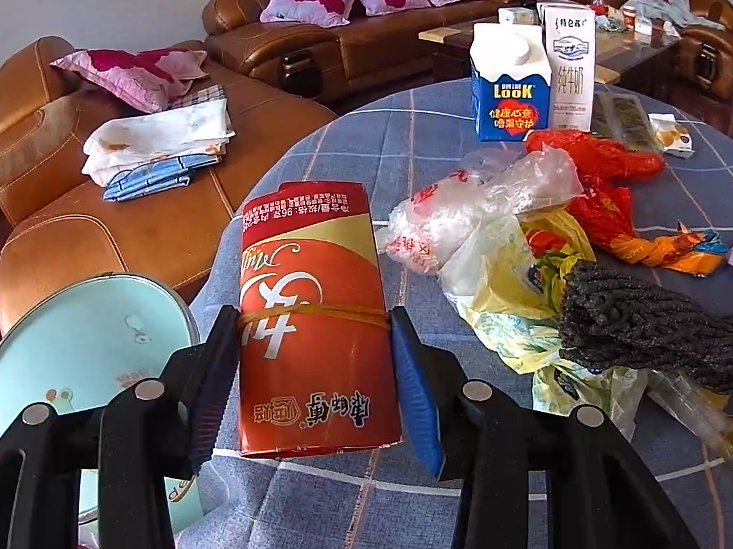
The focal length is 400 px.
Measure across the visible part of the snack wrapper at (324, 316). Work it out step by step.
Real span ≈ 4.2 cm
Endpoints: (242, 323), (385, 312)
Span in the image = sqrt((385 - 242)^2 + (323 - 312)^2) = 143 px
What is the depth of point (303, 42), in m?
1.721
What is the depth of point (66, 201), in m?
0.917
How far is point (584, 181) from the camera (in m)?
0.229
